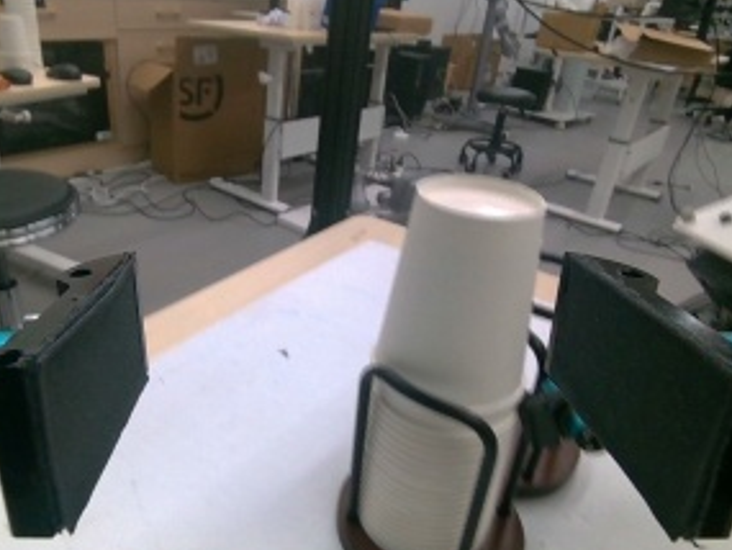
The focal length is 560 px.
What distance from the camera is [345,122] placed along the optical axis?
143.4 cm

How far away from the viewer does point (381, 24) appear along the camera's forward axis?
2.473 metres

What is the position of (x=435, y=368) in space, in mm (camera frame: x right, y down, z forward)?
(30, 42, 256)

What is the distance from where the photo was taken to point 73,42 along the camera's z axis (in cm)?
231.8

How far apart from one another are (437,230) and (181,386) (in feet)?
0.869

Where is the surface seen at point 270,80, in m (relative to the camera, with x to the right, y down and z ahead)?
(-0.380, -0.770, 2.190)

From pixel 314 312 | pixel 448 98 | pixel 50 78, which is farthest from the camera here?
pixel 448 98

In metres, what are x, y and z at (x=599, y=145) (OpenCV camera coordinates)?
(1.647, -0.923, 4.198)

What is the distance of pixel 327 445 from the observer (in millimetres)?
384

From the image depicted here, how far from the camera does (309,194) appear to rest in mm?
2599

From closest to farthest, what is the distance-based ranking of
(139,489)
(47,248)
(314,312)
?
(139,489)
(314,312)
(47,248)

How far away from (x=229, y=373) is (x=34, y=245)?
1814 mm

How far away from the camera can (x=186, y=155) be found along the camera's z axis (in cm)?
256.5

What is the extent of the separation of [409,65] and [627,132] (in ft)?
6.506

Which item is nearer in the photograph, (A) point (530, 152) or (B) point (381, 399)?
(B) point (381, 399)

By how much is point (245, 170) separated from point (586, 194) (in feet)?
6.021

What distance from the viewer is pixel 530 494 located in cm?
36.8

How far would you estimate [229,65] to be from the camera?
2517mm

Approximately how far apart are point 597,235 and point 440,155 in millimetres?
1191

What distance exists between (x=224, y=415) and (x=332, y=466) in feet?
0.287

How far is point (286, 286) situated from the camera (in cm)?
57.0

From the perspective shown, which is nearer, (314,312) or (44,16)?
(314,312)

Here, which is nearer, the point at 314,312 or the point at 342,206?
the point at 314,312
